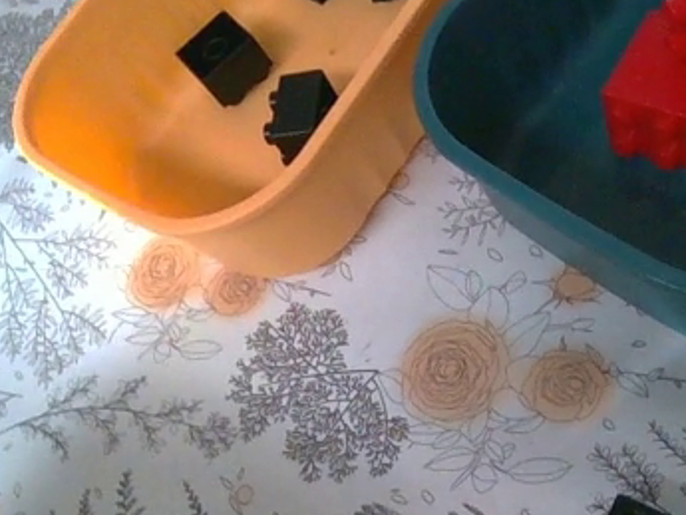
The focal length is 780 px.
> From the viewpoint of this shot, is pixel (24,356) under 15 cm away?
No.
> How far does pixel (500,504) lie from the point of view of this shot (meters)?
0.247
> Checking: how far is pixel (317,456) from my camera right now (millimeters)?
283
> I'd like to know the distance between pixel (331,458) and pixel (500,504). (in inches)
2.6
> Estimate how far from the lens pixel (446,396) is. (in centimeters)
27.4
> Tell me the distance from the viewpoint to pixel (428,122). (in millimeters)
249
